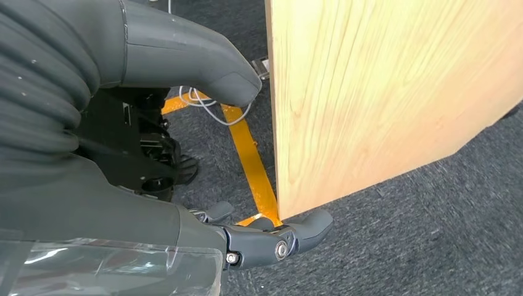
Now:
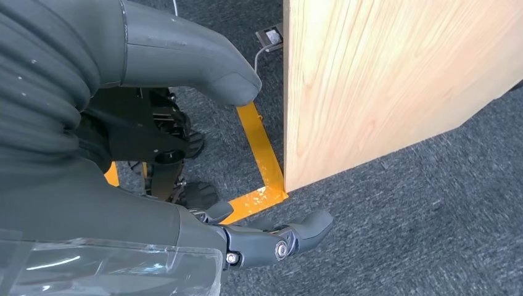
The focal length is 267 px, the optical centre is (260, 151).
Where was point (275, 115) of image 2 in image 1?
[270, 141]
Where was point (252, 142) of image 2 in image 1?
[246, 168]
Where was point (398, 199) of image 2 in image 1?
[395, 228]
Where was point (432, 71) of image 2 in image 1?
[421, 100]
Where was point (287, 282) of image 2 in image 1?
out of view
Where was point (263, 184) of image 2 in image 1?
[257, 211]
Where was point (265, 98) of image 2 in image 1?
[260, 125]
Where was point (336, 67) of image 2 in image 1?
[323, 95]
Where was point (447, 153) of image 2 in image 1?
[443, 180]
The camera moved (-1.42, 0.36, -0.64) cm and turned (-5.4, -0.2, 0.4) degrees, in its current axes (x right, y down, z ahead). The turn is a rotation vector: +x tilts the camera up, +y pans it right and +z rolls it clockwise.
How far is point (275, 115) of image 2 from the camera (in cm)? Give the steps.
In image 1: (270, 141)
Lens distortion: small
Without the rotation = (270, 141) rotated by (5.4, 0.2, -0.4) degrees = (271, 116)
Disparity in x = 271 - 275 = -4 px, too small to triangulate
Depth by eye ~ 84.5 cm
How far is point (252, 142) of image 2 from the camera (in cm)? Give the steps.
In image 1: (246, 168)
Lens distortion: small
Without the rotation = (246, 168) rotated by (5.4, 0.2, -0.4) degrees = (247, 143)
Disparity in x = 247 - 252 = -5 px, too small to triangulate
Depth by eye ~ 81.3 cm
